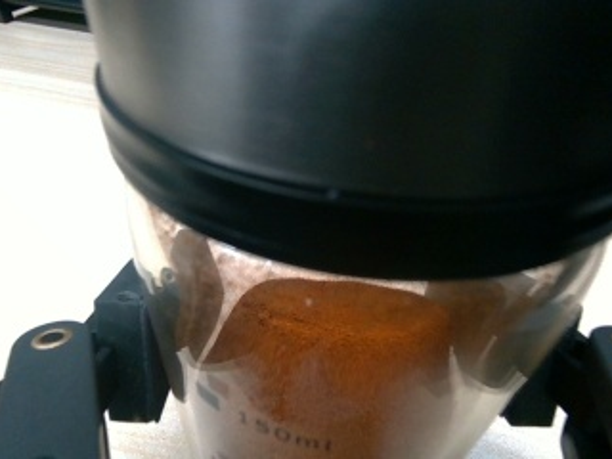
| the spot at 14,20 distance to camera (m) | 0.41 |
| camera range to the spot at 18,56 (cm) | 34 |
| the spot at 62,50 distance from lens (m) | 0.36 |
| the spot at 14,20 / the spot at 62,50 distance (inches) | 5 |
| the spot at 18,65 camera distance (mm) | 330 |
